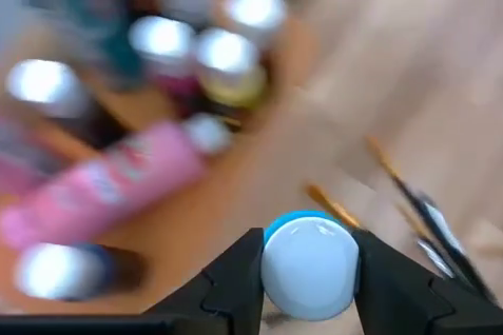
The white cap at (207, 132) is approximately 2.7 cm in width.
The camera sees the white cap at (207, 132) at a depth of 25.3 cm.
